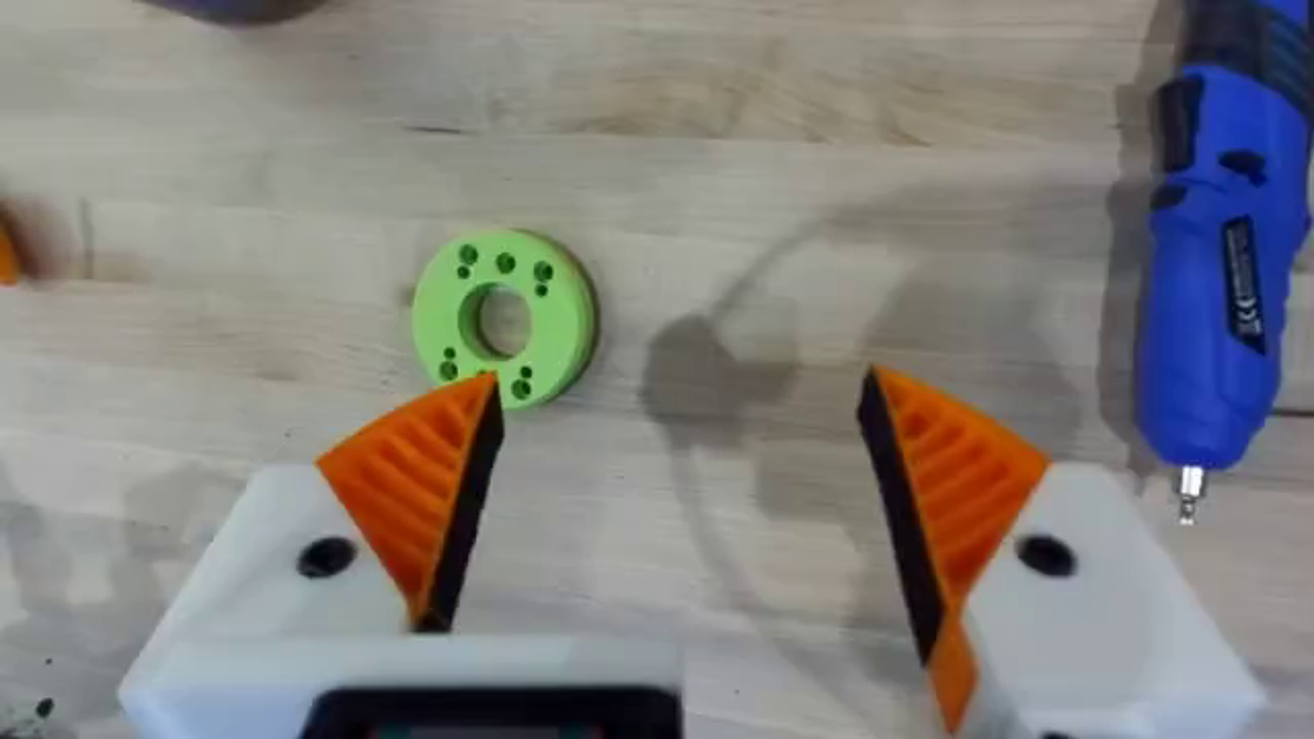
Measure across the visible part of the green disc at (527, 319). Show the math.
Physical size: about 9.0 cm
Edge pixels: (413, 319), (594, 319)
Apparent size = 594 - 413 = 181 px
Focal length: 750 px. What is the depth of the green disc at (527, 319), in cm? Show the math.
Depth = focal length * physical size / apparent size = 750 * 9.0 / 181 = 37.3 cm
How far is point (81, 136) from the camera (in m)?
0.42
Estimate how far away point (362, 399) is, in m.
0.40
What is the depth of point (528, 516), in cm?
38.7
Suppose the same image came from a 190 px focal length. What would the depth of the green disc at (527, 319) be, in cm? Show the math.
Depth = focal length * physical size / apparent size = 190 * 9.0 / 181 = 9.4 cm
